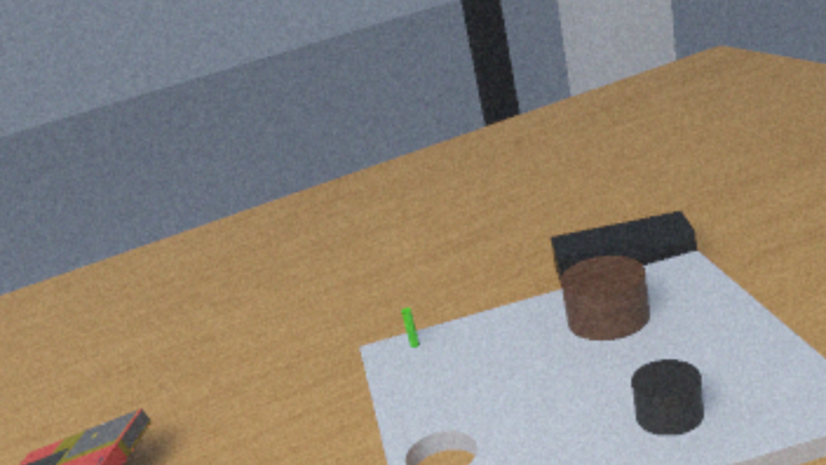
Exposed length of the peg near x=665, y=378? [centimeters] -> 2
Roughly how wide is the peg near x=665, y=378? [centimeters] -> 3
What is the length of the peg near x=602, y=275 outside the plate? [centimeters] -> 3
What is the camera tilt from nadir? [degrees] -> 67
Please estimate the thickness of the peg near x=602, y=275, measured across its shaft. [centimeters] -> 5
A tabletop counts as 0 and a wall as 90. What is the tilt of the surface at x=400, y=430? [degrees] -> 0
